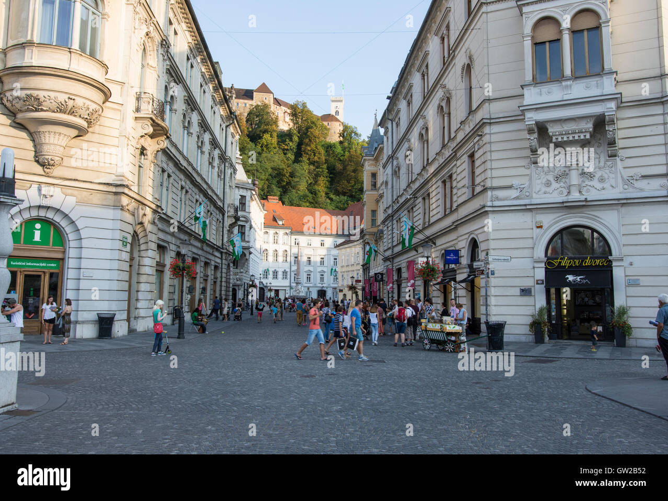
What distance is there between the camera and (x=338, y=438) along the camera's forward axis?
21.4ft

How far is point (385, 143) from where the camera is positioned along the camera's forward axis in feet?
167

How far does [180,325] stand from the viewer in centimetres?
2288

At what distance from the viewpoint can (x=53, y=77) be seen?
736 inches

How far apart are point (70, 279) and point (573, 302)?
65.3 feet

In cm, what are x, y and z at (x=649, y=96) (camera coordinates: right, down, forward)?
(1198, -584, 2002)

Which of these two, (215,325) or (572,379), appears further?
(215,325)

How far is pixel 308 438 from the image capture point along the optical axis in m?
6.52

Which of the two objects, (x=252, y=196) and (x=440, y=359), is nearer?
(x=440, y=359)

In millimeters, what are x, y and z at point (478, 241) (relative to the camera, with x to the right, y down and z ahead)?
(6359, -402, 23154)

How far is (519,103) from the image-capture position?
71.6ft

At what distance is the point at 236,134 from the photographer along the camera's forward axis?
56267mm

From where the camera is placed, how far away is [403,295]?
4084cm

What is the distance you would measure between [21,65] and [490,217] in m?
18.5

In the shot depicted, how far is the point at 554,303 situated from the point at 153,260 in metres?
18.7

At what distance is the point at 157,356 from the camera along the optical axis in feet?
51.7

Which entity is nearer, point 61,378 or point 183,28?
point 61,378

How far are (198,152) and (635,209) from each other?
27502mm

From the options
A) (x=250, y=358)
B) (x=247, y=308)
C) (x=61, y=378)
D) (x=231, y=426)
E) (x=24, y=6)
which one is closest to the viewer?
(x=231, y=426)

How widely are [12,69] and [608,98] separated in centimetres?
2159

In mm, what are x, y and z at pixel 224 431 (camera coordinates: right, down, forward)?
(-1419, 2347, 6810)

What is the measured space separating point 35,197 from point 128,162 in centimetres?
396

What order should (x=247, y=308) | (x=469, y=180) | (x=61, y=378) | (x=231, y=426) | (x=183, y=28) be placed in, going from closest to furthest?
(x=231, y=426)
(x=61, y=378)
(x=469, y=180)
(x=183, y=28)
(x=247, y=308)
